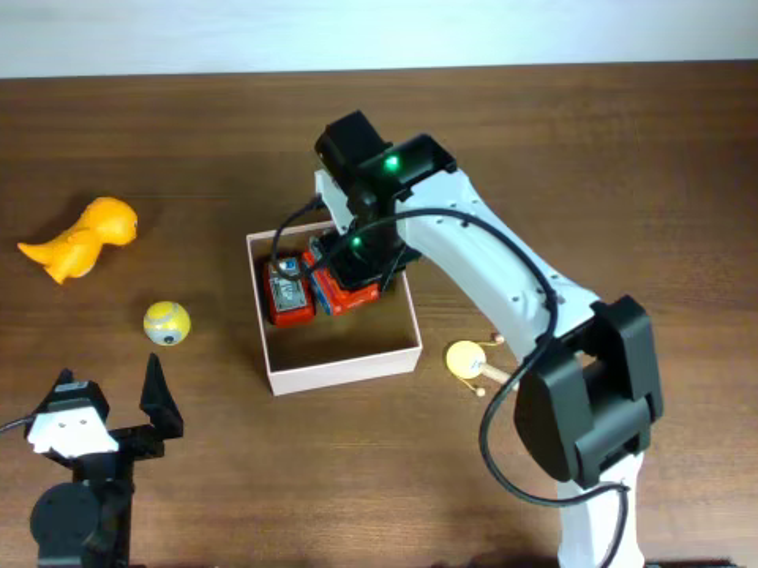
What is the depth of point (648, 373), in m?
0.512
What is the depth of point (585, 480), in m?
0.531
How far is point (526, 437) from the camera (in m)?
0.557
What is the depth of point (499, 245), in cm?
54.7
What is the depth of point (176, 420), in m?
0.734
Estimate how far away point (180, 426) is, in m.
0.745
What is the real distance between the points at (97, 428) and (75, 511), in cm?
12.8
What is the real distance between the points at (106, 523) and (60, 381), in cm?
20.0
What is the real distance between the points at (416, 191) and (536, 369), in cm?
18.7
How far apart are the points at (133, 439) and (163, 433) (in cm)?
5.3
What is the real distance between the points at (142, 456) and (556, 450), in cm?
42.2
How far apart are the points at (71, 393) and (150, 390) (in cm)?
11.6
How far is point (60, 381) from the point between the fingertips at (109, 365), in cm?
5.1
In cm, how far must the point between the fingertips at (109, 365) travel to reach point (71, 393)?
5.2
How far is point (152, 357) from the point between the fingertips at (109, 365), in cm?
5.2
